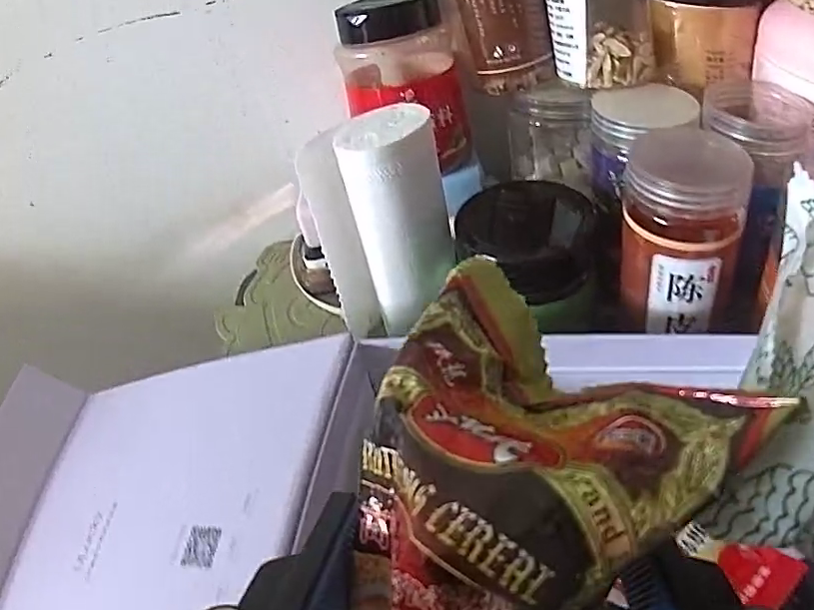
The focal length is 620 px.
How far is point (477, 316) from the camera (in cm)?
12.1
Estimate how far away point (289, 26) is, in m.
0.339
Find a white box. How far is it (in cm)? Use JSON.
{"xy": [82, 497], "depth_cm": 27.9}
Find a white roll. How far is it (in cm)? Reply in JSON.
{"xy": [388, 155], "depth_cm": 27.1}
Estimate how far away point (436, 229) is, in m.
0.313
